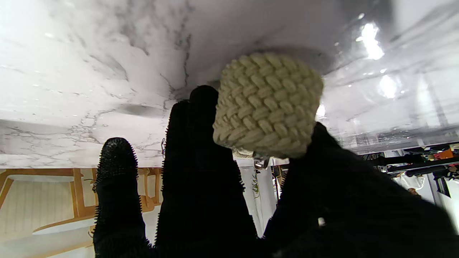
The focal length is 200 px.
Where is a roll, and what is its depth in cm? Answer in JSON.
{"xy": [267, 104], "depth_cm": 7.2}
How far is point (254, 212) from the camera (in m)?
1.278
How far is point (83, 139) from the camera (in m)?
0.189
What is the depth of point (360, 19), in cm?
6.8
